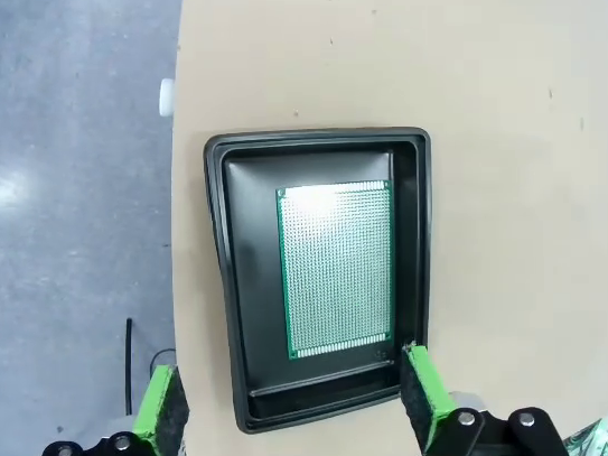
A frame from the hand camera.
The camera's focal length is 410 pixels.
The camera sees pixel (361, 308) at a depth of 28.5 cm.
The camera sees pixel (505, 307) at a depth of 33.3 cm.
The camera sees pixel (288, 73) at a depth of 24.5 cm.
The camera sees pixel (150, 284) at a depth of 108.7 cm.
The camera sees pixel (465, 445) at a depth of 8.2 cm.
The camera sees pixel (86, 241) at a depth of 101.3 cm.
Pixel (288, 73) and pixel (465, 445) are 22.7 cm apart.
The scene depth at pixel (600, 455) is 69.2 cm.
